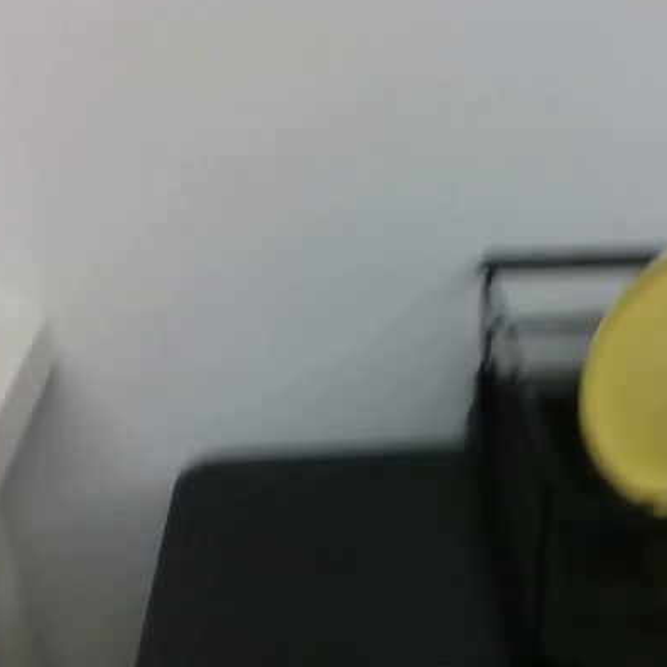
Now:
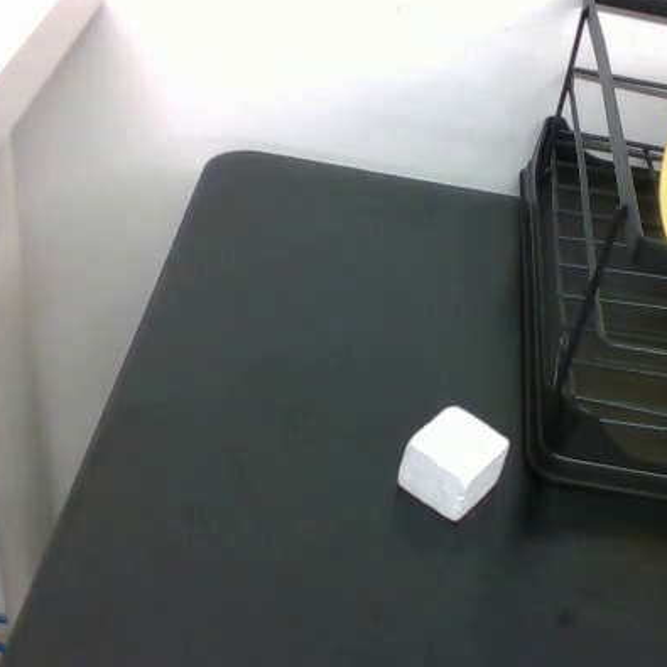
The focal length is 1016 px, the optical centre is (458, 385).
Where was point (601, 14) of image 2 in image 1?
[501, 280]
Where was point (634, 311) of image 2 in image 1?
[589, 546]
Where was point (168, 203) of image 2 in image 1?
[142, 521]
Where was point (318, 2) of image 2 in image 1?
[247, 324]
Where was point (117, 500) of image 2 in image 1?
out of view
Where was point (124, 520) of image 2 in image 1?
out of view
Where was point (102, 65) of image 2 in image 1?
[61, 416]
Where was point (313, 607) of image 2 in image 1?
out of view
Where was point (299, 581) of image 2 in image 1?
out of view
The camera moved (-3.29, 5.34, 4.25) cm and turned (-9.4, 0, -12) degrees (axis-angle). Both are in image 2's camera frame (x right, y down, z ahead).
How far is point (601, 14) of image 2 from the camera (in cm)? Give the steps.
Match in image 1: (501, 280)
Lens distortion: small
Corrected for the turn = (501, 280) rotated by (9.4, 0, 12) degrees = (542, 120)
Parallax in y = 120 - 14 = 106 px
Pixels from centre = 120 - 385 = -265 px
Depth = (focal length × move down - pixels from centre × move ahead) / parallax = (1016 × 5.34 - (-265) × 4.25) / 106 = (5425.44 - (-1126.25)) / 106 = 6551.69 / 106 = 61.8 cm
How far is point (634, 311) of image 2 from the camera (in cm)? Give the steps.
Match in image 1: (589, 546)
Lens distortion: small
Corrected for the turn = (589, 546) rotated by (9.4, 0, 12) degrees = (569, 402)
Parallax in y = 402 - 311 = 91 px
Pixels from centre = 402 - 385 = 17 px
Depth = (focal length × move down - pixels from centre × move ahead) / parallax = (1016 × 5.34 - 17 × 4.25) / 91 = (5425.44 - 72.25) / 91 = 5353.19 / 91 = 58.8 cm
